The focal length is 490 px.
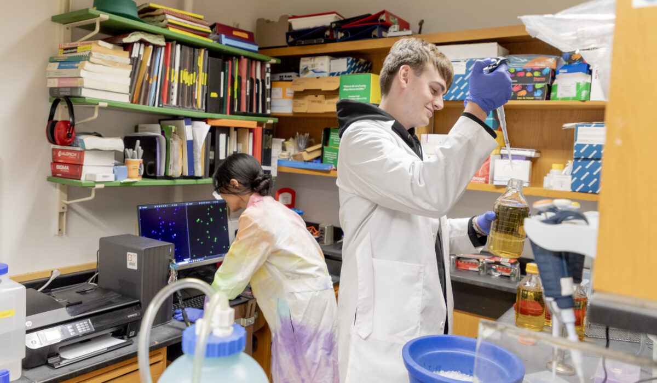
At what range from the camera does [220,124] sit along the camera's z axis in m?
2.89

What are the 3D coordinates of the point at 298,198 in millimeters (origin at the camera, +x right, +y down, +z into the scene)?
(-237, 51, 3787)

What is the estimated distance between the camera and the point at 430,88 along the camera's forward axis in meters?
1.55

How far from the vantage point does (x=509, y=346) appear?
721 millimetres

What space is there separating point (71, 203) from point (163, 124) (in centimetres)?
65

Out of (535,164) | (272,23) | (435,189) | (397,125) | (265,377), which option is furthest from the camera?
(272,23)

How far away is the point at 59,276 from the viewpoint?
2.32 m

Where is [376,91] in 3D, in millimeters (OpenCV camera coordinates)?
(294, -615, 2984)

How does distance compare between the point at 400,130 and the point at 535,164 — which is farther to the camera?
the point at 535,164

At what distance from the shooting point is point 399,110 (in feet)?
5.18

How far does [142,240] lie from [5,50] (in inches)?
44.5

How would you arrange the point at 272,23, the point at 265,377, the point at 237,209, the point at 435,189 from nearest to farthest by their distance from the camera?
the point at 265,377 → the point at 435,189 → the point at 237,209 → the point at 272,23

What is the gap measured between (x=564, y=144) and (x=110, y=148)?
240cm

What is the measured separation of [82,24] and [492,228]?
213cm

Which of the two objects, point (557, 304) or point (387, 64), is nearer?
point (557, 304)

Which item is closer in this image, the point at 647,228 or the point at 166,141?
the point at 647,228

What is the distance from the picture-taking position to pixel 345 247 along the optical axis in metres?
1.59

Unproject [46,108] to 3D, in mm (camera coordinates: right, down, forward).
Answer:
(-1402, -412, 2420)

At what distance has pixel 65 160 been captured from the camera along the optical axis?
2.31 m

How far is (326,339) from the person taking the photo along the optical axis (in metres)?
2.00

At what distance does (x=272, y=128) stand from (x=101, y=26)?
1522 mm

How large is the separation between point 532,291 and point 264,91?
7.23 ft

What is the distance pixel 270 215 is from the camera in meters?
2.03
